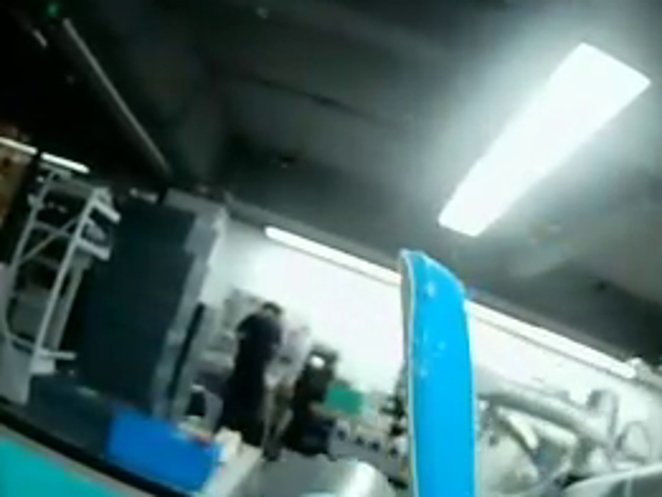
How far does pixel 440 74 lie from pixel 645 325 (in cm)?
317.1

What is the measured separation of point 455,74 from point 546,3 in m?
0.778

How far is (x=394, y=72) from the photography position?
3.045 m

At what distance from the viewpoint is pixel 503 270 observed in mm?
4570

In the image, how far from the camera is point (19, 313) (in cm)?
356.9

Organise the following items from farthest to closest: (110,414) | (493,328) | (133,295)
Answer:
(493,328), (133,295), (110,414)

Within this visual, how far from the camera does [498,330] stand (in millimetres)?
4529

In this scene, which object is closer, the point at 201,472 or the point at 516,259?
the point at 201,472

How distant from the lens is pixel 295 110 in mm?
3884

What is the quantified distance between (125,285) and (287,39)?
1.969m

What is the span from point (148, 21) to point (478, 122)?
7.653ft

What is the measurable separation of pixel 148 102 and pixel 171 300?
2559mm

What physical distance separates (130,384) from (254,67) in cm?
249.6

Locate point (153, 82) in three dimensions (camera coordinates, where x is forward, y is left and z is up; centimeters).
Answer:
(369.0, 133.4, 124.9)

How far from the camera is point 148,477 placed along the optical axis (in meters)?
1.310

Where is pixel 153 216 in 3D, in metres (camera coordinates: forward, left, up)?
(1.911, 0.657, 0.136)

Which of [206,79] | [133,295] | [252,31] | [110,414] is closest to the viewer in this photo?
[110,414]

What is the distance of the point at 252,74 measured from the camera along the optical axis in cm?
367.9

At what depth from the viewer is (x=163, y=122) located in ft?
13.495

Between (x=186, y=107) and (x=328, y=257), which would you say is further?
(x=328, y=257)

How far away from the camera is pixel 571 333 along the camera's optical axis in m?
4.365

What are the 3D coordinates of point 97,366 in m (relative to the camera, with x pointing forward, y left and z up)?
(1.768, 0.851, -0.374)

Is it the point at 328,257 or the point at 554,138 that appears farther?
the point at 328,257
